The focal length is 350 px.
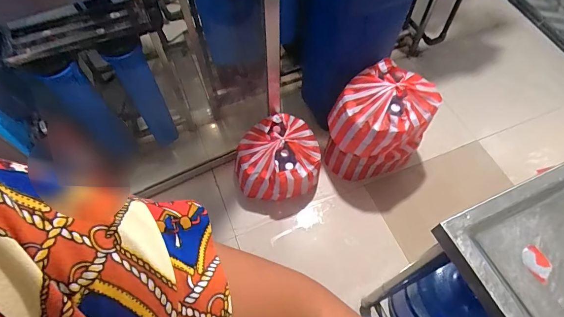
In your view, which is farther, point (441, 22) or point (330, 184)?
point (441, 22)

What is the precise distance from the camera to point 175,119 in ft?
5.238

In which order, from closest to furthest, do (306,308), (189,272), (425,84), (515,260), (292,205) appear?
(189,272) → (306,308) → (515,260) → (425,84) → (292,205)

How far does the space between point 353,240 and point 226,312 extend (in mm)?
1318

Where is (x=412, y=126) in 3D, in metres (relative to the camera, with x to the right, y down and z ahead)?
(0.450, -0.111, 1.196)

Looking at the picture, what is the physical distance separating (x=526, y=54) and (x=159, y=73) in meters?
1.936

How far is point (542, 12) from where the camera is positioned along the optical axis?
213.5cm

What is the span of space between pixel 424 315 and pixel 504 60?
1.407m

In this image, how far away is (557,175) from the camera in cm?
57.5

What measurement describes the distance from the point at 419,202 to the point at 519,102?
0.823 meters

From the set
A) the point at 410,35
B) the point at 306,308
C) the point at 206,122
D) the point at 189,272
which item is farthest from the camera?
the point at 410,35

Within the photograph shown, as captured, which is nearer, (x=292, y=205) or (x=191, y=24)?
(x=292, y=205)

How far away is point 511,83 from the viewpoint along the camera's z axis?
179.1cm

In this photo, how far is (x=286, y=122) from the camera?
1.376 m

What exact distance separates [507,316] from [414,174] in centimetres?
114.8

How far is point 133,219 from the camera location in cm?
20.1

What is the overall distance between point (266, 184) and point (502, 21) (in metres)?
1.803

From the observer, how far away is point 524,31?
1.971 metres

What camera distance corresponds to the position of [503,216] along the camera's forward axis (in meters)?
0.544

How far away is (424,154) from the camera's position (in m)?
1.678

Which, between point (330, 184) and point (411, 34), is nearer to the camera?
point (330, 184)

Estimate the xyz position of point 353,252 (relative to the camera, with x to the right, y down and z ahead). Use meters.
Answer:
(0.299, 0.396, 1.452)

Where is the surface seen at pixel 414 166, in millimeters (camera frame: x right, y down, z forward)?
(610, 36, 1590)
